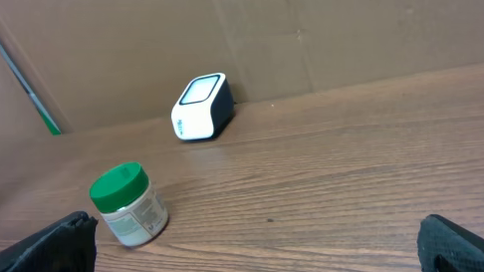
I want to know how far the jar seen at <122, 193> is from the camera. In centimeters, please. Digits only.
36.6

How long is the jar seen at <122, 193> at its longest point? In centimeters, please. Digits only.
10.0

